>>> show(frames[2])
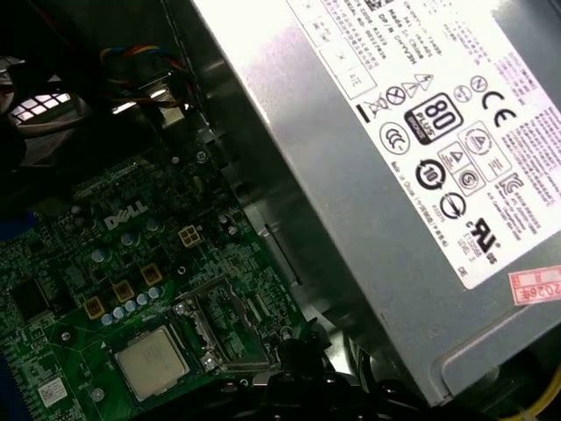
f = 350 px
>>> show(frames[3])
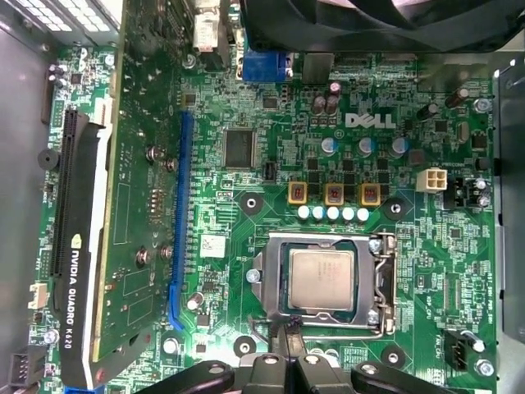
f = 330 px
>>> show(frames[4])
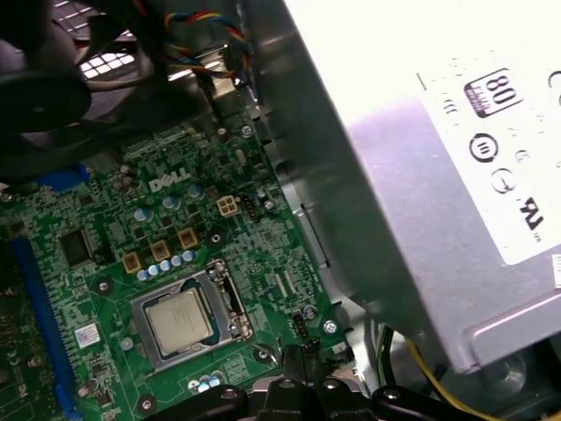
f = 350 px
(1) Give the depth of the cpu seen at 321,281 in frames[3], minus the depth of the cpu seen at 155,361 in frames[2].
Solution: -3.3 cm
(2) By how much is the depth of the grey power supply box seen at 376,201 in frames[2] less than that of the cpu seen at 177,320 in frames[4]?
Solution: 13.1 cm
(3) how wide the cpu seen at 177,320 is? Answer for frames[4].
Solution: Roughly 3.3 cm
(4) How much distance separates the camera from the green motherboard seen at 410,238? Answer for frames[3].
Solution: Roughly 16.7 cm
